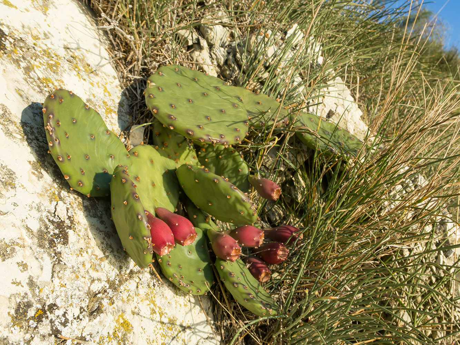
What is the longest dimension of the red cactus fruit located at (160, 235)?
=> approximately 4.2 cm
